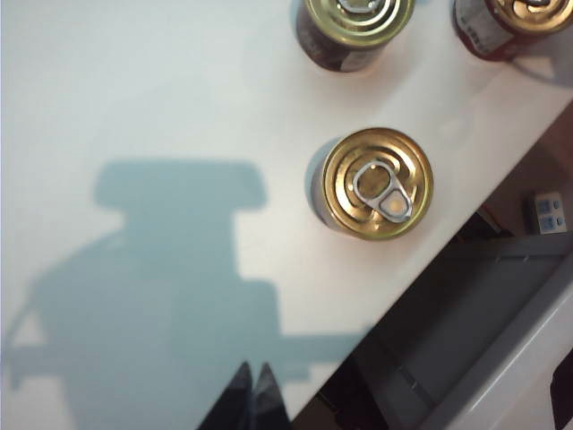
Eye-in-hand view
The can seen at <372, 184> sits 4.8 inches from the gripper's fingertips.
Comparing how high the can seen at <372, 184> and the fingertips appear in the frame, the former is higher.
